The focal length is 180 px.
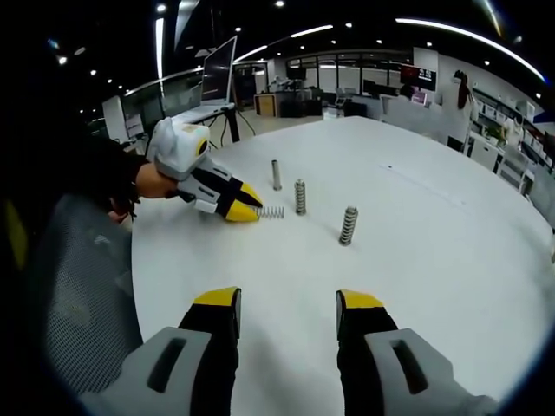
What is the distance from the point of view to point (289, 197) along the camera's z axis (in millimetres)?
329

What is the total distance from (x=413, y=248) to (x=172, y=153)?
0.352 metres

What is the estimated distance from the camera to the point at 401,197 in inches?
12.11

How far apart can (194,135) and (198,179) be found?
0.090 meters

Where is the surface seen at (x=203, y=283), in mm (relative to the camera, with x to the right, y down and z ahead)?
(-101, 89, 200)

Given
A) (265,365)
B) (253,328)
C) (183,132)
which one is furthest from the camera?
(183,132)

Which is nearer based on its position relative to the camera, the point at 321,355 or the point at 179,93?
the point at 321,355

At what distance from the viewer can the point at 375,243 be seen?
230 mm

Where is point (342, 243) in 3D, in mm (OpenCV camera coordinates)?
(77, 42, 236)

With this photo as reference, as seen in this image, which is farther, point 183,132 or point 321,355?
point 183,132

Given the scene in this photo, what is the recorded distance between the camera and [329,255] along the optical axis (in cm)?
22.4

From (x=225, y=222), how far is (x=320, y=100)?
531.8 cm

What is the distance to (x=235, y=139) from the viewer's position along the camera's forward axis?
74.4 centimetres

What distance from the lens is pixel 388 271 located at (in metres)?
0.193

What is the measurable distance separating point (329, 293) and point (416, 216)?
0.704ft

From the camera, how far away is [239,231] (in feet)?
0.882

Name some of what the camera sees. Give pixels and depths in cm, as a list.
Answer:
- loose spring (270, 212): 29.8 cm

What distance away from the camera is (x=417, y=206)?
11.10 inches
